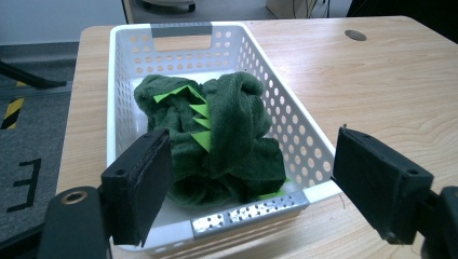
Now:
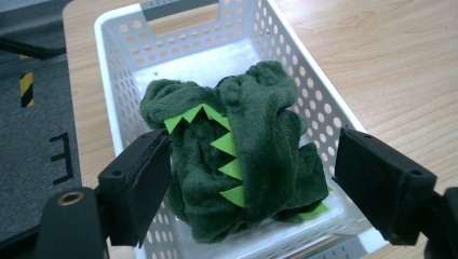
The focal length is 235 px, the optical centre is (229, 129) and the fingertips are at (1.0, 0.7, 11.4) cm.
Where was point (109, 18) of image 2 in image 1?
[123, 29]
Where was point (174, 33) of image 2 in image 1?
[172, 52]
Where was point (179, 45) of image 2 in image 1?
[175, 63]
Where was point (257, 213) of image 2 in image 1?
[219, 155]
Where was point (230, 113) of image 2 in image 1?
[208, 97]
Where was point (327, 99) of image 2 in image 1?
[294, 109]
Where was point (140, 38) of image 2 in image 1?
[144, 50]
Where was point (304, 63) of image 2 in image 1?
[272, 77]
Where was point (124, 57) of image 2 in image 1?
[128, 64]
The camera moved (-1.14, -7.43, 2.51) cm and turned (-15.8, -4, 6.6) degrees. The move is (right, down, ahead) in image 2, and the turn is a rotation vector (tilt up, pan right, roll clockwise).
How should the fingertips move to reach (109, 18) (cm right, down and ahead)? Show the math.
In image 1: (123, 29)
Lens distortion: small
With the camera's turn undone = (123, 29) rotated by (15.8, 4, -6.6) degrees = (110, -40)
Disparity in y = -40 - 18 = -58 px
Pixels from centre = -40 - 129 = -169 px
Depth = (focal length * move down - pixels from centre * move ahead) / disparity = (235 * (-7.43) - (-169) * 2.51) / (-58) = (-1746.05 - (-424.19)) / (-58) = -1321.86 / (-58) = 22.8 cm
Right of the camera = (x - centre x) * depth / focal length = (109 - 229) * 22.8 / 235 = -11.6 cm
Down from the camera = (y - centre y) * depth / focal length = (18 - 129) * 22.8 / 235 = -10.8 cm
From the fingertips = (right, down, depth) - fingertips = (-11.6, -10.8, 22.8) - (1.0, 0.7, 11.4) = (-12.6, -11.5, 11.4) cm
Between the fingers? no
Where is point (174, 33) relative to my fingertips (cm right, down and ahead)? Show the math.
In image 1: (172, 52)
Lens distortion: small
With the camera's turn undone = (172, 52) rotated by (15.8, 4, -6.6) degrees = (169, -19)
Disparity in y = -19 - 33 = -52 px
Pixels from centre = -19 - 129 = -148 px
Depth = (focal length * move down - pixels from centre * move ahead) / disparity = (235 * (-7.43) - (-148) * 2.51) / (-52) = (-1746.05 - (-371.48)) / (-52) = -1374.57 / (-52) = 26.4 cm
Right of the camera = (x - centre x) * depth / focal length = (174 - 229) * 26.4 / 235 = -6.2 cm
Down from the camera = (y - centre y) * depth / focal length = (33 - 129) * 26.4 / 235 = -10.8 cm
From the fingertips = (right, down, depth) - fingertips = (-6.2, -10.8, 26.4) - (1.0, 0.7, 11.4) = (-7.2, -11.5, 15.0) cm
Between the fingers? no
